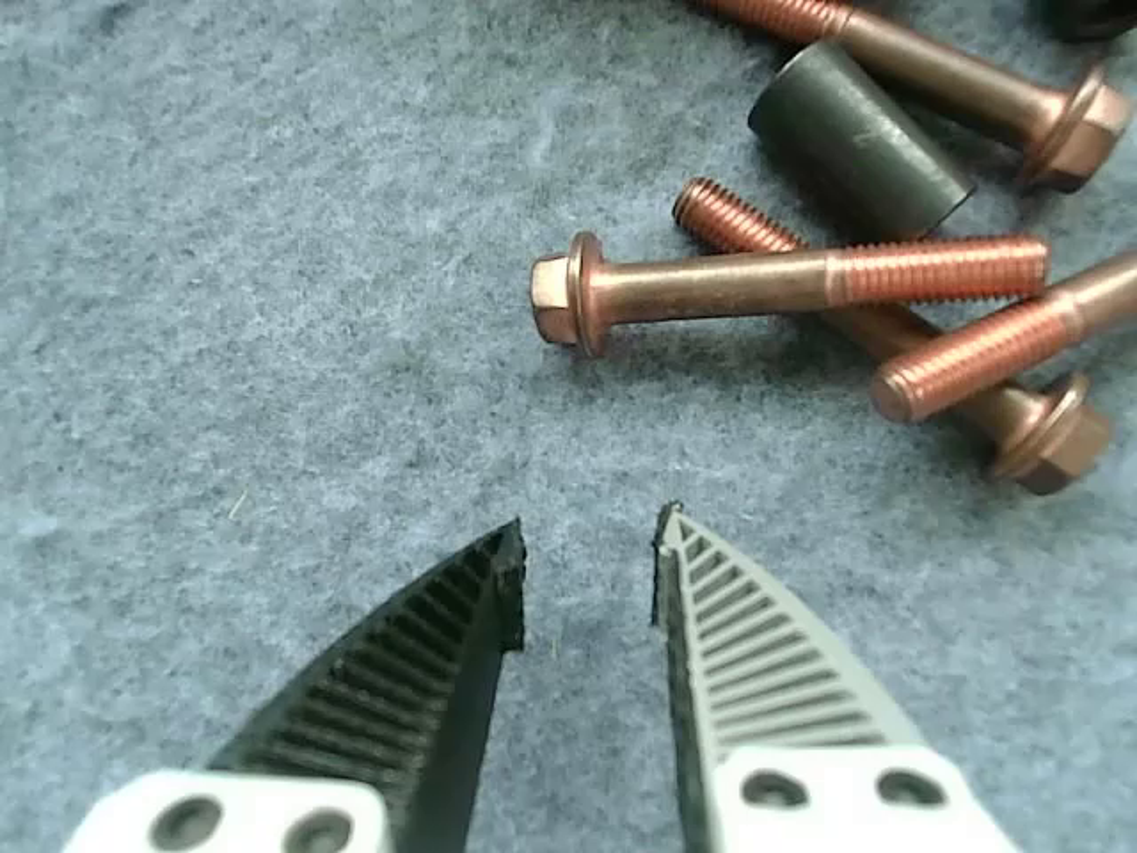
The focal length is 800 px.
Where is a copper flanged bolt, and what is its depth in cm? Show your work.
Location: (581, 294)
Opposite edges: (531, 293), (983, 297)
Size in pixels = √((983 − 531)² + (297 − 293)²) = 452 px
Physical size ≈ 6.7 cm
Depth = focal length × physical size / size in pixels = 800 × 6.7 / 452 = 11.9 cm
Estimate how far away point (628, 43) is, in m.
0.14
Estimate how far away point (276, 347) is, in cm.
14.9
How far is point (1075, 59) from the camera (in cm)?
13.6
